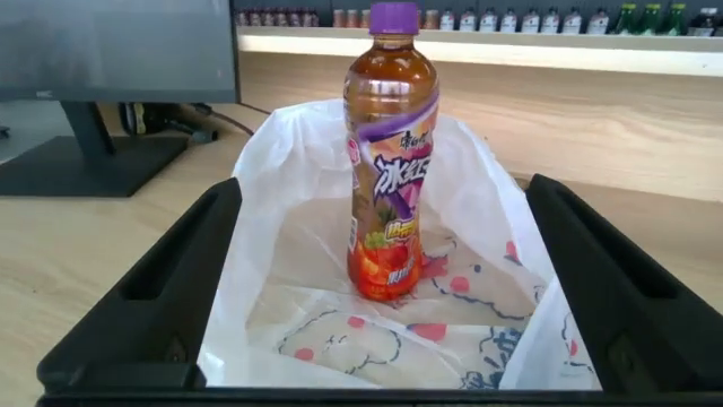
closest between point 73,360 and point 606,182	point 73,360
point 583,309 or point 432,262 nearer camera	point 583,309
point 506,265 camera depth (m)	0.303
